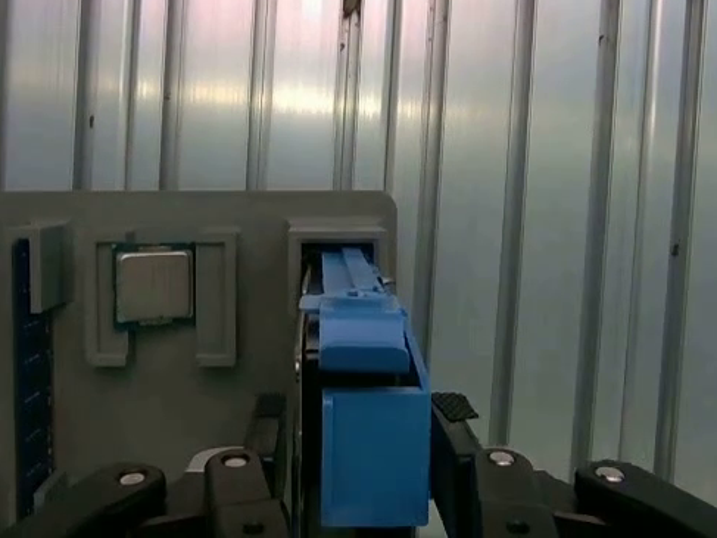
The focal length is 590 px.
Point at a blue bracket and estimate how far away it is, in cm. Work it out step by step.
Pixel: (376, 426)
Edge pixels: (322, 392), (428, 382)
Size in the image = √((428 - 322)² + (392 - 382)²) = 106 px
Real size ≈ 2.1 cm
Distance = focal length · real size / size in the image = 590 · 2.1 / 106 = 11.7 cm
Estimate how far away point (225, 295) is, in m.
0.25
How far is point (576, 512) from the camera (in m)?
0.11
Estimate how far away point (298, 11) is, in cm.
26.8
